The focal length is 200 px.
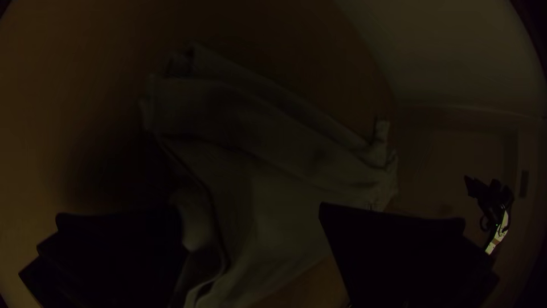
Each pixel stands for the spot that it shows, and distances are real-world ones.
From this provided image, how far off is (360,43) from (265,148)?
35.0cm

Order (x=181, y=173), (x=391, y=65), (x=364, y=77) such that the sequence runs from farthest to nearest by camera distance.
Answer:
(x=391, y=65) > (x=364, y=77) > (x=181, y=173)

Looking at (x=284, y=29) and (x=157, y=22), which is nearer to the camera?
(x=157, y=22)

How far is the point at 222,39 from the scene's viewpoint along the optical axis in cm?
11.2

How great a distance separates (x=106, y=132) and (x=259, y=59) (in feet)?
0.374

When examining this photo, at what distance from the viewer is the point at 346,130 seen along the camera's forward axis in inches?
9.50

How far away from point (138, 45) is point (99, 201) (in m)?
0.082

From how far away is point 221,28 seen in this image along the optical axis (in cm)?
11.0

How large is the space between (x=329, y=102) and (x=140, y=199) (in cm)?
20.9

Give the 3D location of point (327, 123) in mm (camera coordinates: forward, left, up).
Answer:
(206, -73, 36)

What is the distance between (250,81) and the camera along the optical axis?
0.131 meters

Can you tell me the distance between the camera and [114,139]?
76mm

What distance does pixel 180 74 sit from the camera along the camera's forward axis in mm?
97

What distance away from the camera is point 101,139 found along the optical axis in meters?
0.071

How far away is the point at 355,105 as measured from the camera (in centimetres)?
28.3

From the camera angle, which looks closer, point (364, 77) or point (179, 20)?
point (179, 20)

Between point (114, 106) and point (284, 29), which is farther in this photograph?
point (284, 29)

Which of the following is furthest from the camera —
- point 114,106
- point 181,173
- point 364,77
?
point 364,77

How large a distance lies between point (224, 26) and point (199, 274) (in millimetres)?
160

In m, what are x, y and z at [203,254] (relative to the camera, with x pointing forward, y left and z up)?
(0.105, 0.035, -0.060)

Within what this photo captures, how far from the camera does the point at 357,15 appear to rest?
0.311 meters

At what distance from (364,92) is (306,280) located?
1.086 ft

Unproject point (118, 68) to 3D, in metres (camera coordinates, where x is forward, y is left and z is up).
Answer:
(0.072, 0.071, 0.044)
